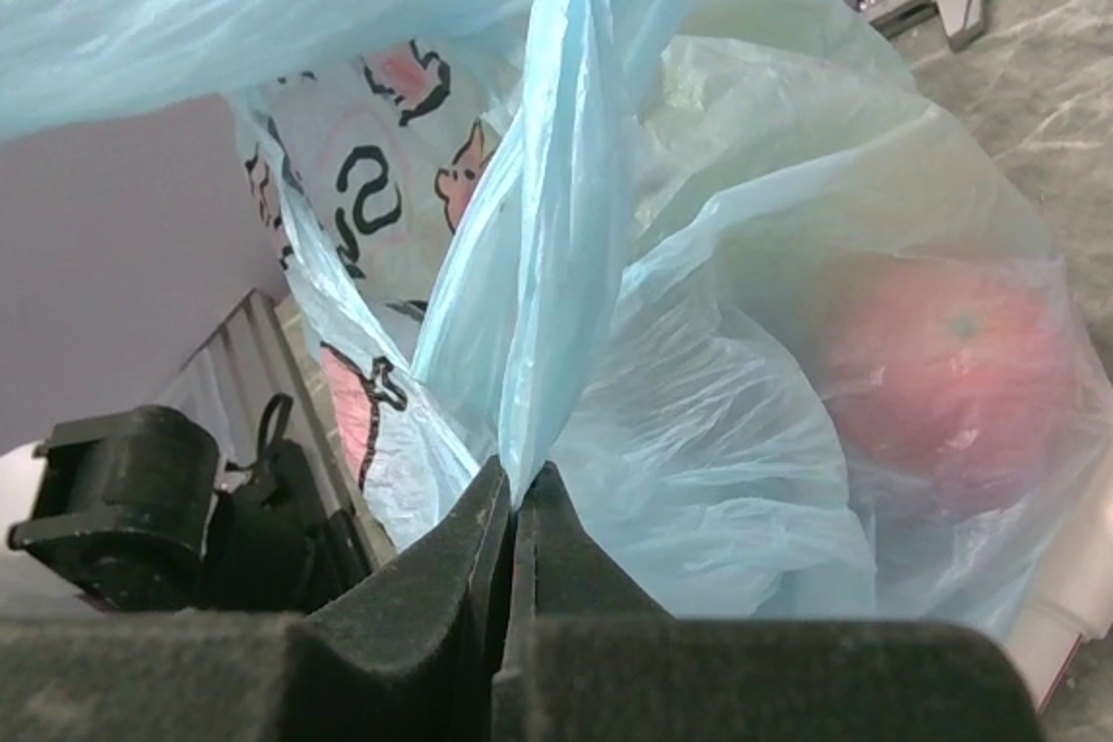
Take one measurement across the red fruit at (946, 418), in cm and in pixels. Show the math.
True size: about 6.9 cm
Endpoints: (943, 513), (952, 262)
Apparent size = sqrt((952 - 943)^2 + (513 - 262)^2) = 251 px
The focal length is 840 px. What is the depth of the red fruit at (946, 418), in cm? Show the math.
Distance = focal length * true size / apparent size = 840 * 6.9 / 251 = 23.1 cm
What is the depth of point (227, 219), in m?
0.66
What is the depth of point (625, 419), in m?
0.18
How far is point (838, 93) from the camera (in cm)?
21.3
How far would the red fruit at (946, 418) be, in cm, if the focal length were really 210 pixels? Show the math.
Distance = focal length * true size / apparent size = 210 * 6.9 / 251 = 5.8 cm
